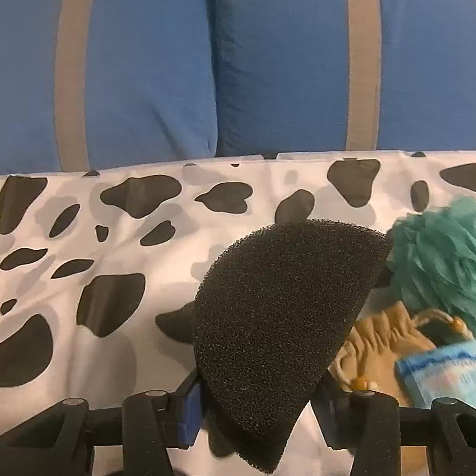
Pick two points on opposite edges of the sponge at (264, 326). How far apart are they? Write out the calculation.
Actual size ≈ 5.8 cm
Endpoints: (198, 290), (331, 362)
Size in pixels = sqrt((331 - 198)^2 + (362 - 290)^2) = 151 px
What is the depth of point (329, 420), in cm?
10.9
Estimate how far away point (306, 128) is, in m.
0.469
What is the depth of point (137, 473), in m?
0.065
